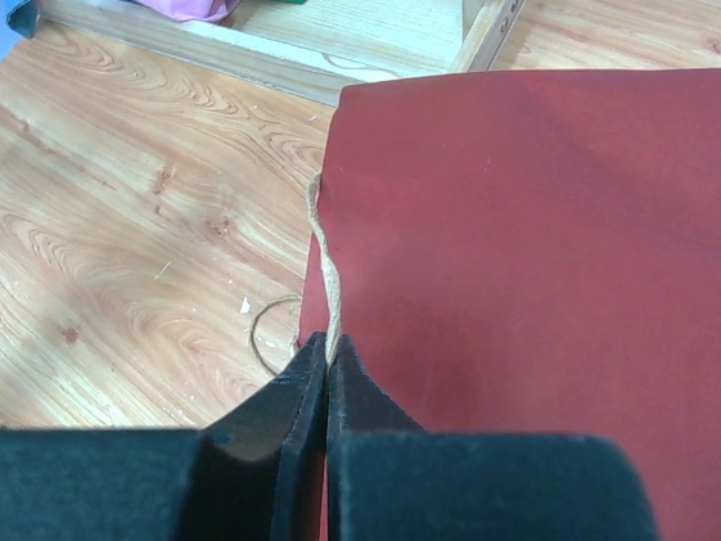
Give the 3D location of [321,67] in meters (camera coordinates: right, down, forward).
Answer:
(-0.033, -0.174, 0.430)

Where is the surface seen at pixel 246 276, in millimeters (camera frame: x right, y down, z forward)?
(-100, 6, 436)

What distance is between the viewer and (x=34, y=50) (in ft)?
1.975

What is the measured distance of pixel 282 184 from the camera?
46.1 centimetres

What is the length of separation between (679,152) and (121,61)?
0.567 meters

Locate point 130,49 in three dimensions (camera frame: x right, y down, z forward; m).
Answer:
(-0.262, -0.252, 0.566)

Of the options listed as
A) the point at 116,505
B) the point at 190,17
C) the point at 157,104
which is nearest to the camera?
the point at 116,505

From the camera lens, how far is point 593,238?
0.206 meters

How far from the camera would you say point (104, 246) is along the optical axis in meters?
0.480

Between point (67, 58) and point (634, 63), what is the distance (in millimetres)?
604

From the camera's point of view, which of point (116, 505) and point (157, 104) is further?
point (157, 104)

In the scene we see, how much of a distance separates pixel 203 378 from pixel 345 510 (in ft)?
1.345

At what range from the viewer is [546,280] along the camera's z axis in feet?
0.661

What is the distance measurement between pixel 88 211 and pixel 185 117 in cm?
13.7

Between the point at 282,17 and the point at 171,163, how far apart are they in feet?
0.636

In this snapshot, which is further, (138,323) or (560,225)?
(138,323)

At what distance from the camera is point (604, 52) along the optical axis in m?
0.438

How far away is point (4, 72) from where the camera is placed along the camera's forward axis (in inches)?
23.61

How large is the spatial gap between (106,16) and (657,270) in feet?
1.921

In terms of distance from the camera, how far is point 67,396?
0.433 m

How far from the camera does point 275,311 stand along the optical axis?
41.9cm

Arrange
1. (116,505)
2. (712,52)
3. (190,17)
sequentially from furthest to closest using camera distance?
(190,17), (712,52), (116,505)

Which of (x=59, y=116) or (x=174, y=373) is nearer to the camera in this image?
(x=174, y=373)
